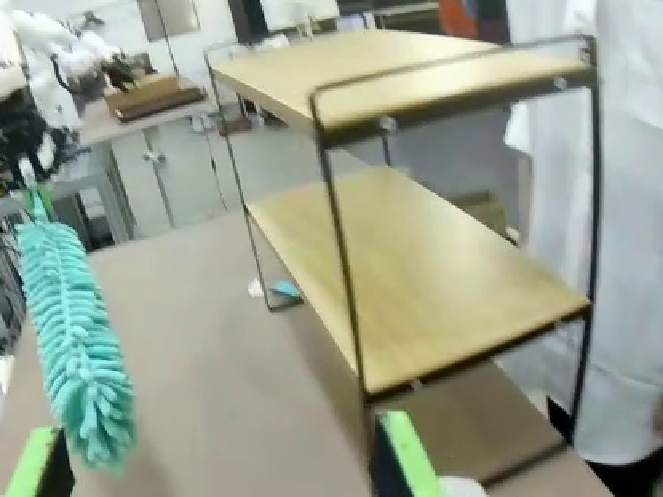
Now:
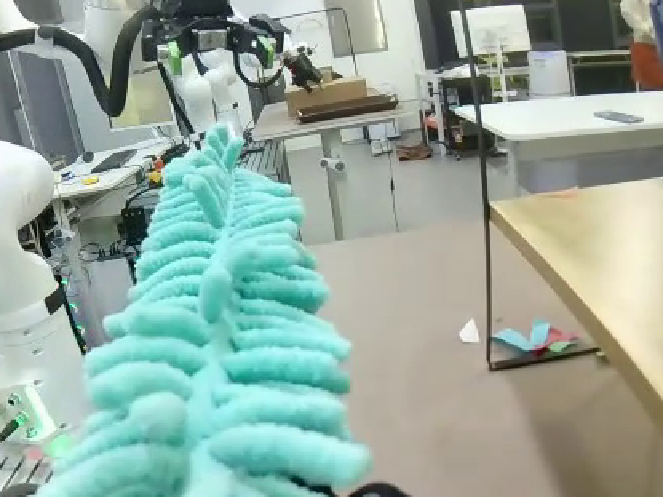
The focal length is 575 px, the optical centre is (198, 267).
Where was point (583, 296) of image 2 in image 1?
[289, 264]
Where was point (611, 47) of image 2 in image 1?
[422, 0]
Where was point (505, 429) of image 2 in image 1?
[280, 348]
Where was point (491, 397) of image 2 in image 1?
[271, 328]
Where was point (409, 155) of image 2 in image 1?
[230, 129]
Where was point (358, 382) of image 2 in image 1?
[182, 335]
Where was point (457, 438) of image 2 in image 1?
[249, 359]
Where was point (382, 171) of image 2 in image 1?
[204, 151]
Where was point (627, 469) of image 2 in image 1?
hidden
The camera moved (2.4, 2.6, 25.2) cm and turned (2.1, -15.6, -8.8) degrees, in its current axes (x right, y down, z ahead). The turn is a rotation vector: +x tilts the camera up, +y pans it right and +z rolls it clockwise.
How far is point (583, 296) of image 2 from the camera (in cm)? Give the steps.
Same point in image 1: (289, 264)
Lens distortion: too large to triangulate
Estimated depth ≈ 26.5 cm
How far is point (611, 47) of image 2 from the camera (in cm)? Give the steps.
Same point in image 1: (422, 0)
Lens distortion: too large to triangulate
Estimated depth ≈ 503.2 cm
